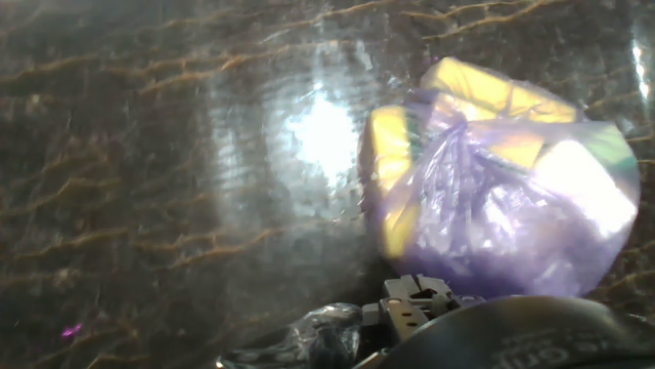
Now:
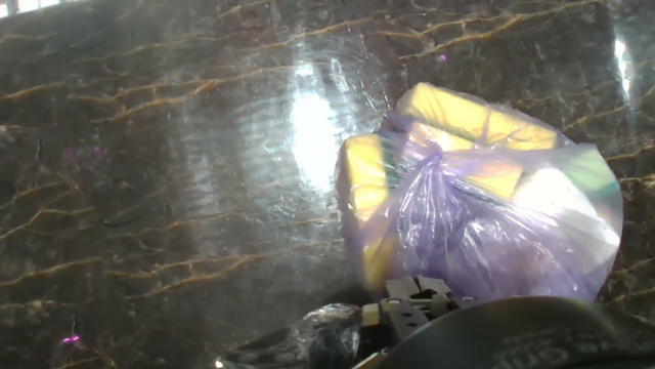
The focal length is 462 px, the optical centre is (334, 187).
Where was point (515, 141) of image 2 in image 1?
[537, 114]
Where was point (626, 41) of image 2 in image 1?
[644, 28]
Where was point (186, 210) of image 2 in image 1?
[211, 183]
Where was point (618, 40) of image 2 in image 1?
[636, 26]
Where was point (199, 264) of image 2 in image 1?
[221, 237]
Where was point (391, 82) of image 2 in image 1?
[413, 62]
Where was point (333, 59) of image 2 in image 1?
[358, 38]
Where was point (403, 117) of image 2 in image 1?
[428, 90]
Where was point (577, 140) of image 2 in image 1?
[596, 119]
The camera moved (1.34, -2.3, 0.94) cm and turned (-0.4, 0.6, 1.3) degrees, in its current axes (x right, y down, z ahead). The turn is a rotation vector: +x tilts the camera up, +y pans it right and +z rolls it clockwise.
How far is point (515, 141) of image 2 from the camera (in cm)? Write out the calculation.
Same point in image 1: (537, 114)
Lens distortion: small
Without the rotation = (537, 114) rotated by (0.4, -0.6, -1.3) degrees = (530, 107)
Shift in y = 107 - 141 = -34 px
Pixels from centre = 107 - 187 = -80 px
Depth = (focal length · move down - pixels from centre · move ahead) / shift = (462 · (-2.3) - (-80) · 0.94) / (-34) = (-1062.6 - (-75.2)) / (-34) = -987.4 / (-34) = 29.0 cm
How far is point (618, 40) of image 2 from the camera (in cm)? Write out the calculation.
Same point in image 1: (636, 26)
Lens distortion: small
Without the rotation = (636, 26) rotated by (0.4, -0.6, -1.3) degrees = (626, 17)
Shift in y = 17 - 40 = -23 px
Pixels from centre = 17 - 187 = -170 px
Depth = (focal length · move down - pixels from centre · move ahead) / shift = (462 · (-2.3) - (-170) · 0.94) / (-23) = (-1062.6 - (-159.8)) / (-23) = -902.8 / (-23) = 39.3 cm
